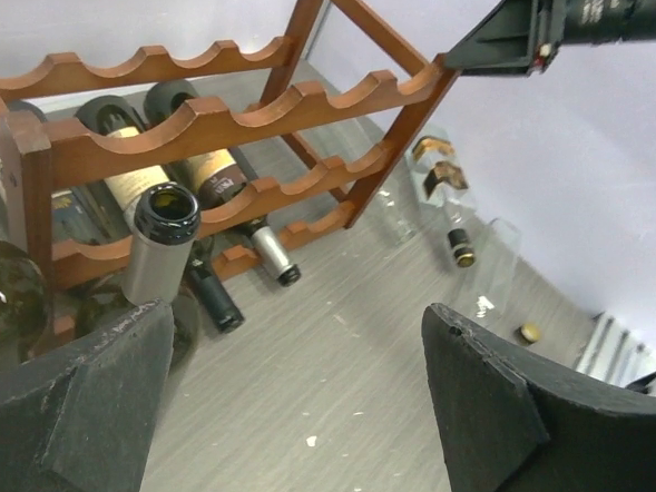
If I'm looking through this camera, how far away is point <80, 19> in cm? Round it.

57

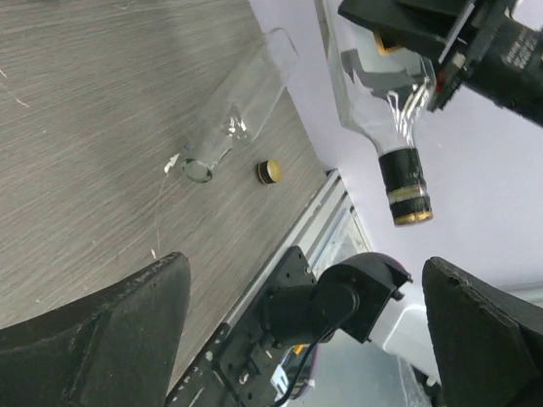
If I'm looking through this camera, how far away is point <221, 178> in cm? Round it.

46

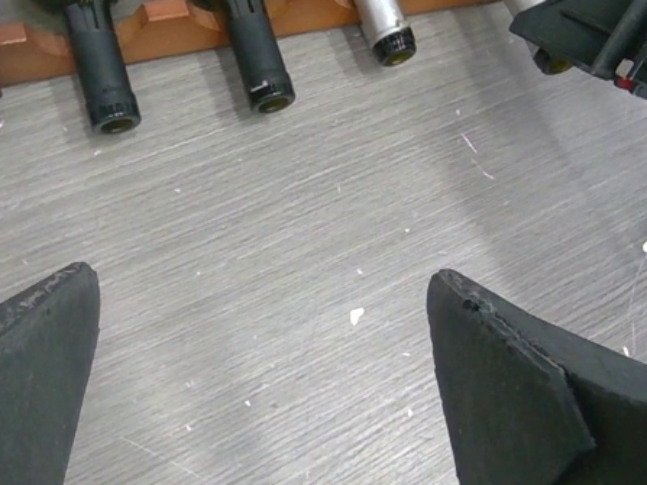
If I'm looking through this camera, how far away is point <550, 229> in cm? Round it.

44

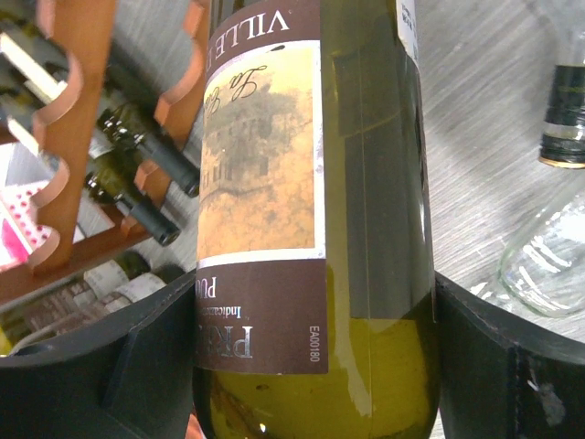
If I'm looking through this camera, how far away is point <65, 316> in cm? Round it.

49

